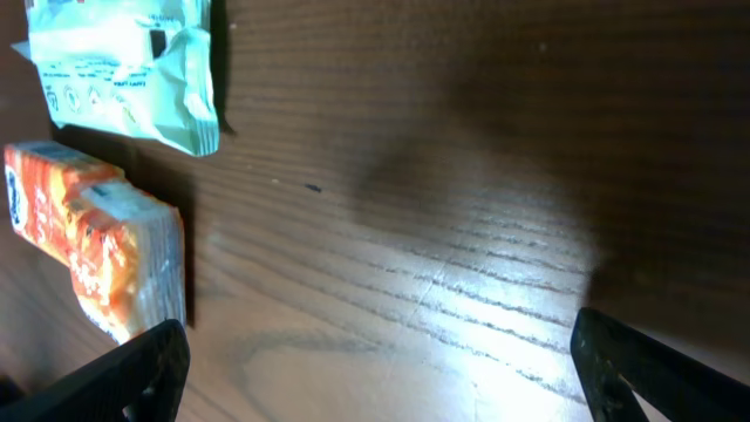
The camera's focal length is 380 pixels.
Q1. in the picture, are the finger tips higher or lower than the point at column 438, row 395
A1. In the picture, the finger tips appear higher than the point at column 438, row 395.

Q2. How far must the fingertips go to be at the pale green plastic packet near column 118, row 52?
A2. Something like 135 millimetres.

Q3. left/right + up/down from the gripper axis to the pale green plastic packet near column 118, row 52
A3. Move 91 millimetres to the left and 66 millimetres up.

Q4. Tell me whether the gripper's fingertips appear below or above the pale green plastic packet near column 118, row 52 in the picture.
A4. The gripper's fingertips appear below the pale green plastic packet near column 118, row 52 in the picture.

